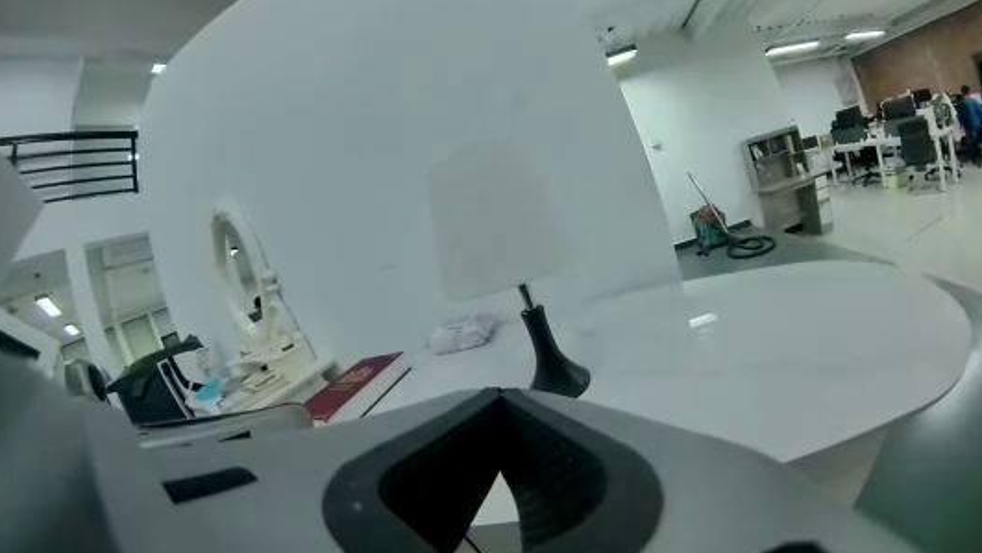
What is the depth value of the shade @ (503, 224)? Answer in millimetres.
approx. 304mm
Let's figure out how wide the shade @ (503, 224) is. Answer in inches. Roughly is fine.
approx. 6in
